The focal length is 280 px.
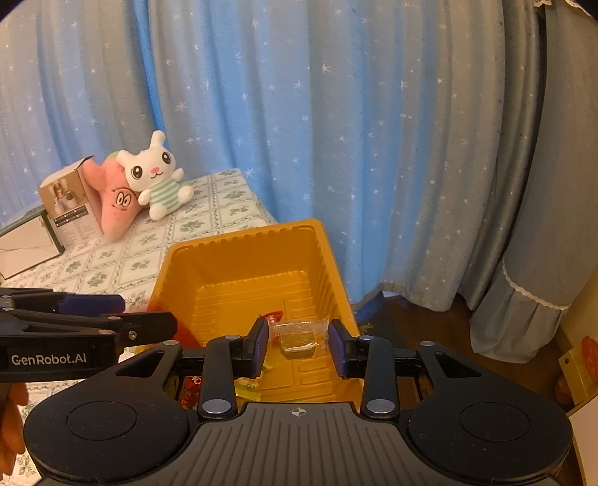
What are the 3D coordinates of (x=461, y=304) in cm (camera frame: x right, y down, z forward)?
(79.8, 22.4, 119.0)

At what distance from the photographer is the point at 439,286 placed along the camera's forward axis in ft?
3.609

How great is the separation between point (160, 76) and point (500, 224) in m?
1.223

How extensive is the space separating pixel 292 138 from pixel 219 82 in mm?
271

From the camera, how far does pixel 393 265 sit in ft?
3.801

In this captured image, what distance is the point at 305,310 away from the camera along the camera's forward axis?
1.115ft

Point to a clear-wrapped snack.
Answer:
(299,338)

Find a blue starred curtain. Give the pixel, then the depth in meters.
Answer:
[337, 130], 0.732 meters

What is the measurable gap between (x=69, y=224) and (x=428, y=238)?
1184mm

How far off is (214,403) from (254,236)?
319 millimetres

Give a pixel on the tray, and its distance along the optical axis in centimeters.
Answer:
[243, 235], 36.6 centimeters

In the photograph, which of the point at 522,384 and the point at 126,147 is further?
the point at 522,384

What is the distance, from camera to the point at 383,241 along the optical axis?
1063 mm

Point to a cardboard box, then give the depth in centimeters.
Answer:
(68,201), 48.5 centimeters

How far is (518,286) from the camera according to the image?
0.778 metres

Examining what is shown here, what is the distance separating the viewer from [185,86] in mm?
590

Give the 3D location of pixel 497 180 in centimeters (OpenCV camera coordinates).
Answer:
(72.2, -28.3, 79.6)

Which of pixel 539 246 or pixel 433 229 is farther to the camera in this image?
pixel 433 229

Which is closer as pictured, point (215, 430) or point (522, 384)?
point (215, 430)

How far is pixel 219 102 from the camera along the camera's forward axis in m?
0.653

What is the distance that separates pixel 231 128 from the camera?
72.4cm
